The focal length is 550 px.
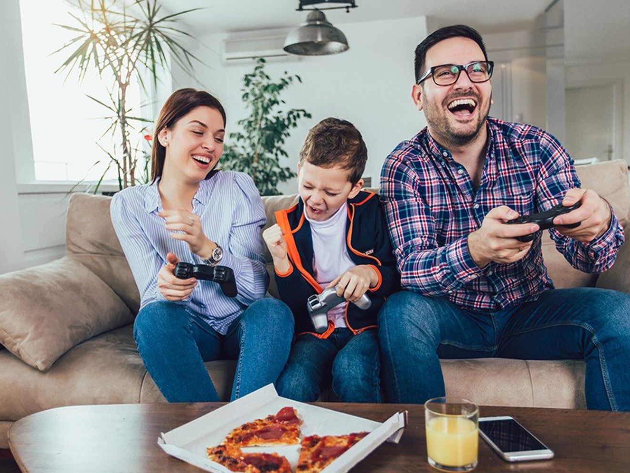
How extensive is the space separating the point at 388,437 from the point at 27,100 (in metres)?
2.73

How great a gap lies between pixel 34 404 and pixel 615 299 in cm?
153

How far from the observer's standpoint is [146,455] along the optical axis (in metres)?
0.82

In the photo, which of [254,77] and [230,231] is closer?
[230,231]

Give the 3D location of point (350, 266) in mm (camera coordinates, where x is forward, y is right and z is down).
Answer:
(1545, 98, 84)

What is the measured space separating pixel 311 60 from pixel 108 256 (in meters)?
3.81

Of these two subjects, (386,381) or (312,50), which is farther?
(312,50)

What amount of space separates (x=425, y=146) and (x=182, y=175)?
72 cm

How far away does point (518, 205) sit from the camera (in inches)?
59.1

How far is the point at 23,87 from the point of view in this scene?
109 inches

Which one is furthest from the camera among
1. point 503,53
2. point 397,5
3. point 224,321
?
point 503,53

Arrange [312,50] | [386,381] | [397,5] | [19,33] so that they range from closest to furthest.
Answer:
[386,381], [19,33], [312,50], [397,5]

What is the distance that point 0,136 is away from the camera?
2.23 m

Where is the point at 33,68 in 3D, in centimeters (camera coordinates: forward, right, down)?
(292, -150, -89)

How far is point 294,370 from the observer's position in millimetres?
1337

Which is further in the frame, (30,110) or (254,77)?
(254,77)

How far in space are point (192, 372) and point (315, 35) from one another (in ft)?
8.51

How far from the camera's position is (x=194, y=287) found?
152 centimetres

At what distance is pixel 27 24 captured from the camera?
9.59ft

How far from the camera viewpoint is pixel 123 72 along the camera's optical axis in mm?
4003

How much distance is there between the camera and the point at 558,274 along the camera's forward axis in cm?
187

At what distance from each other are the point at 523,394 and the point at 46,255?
7.32ft

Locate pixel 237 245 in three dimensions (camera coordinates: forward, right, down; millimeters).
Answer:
(1620, -229, 25)
